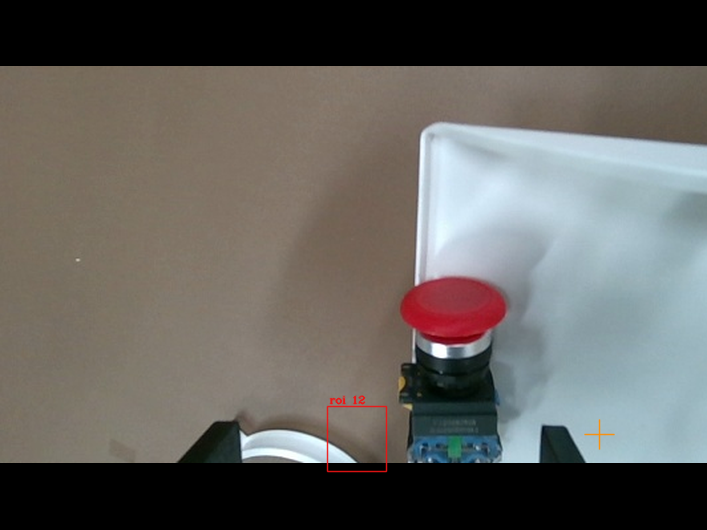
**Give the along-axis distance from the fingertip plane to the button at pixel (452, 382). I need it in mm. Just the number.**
30

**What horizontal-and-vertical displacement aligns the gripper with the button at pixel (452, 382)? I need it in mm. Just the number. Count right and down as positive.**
20, -7

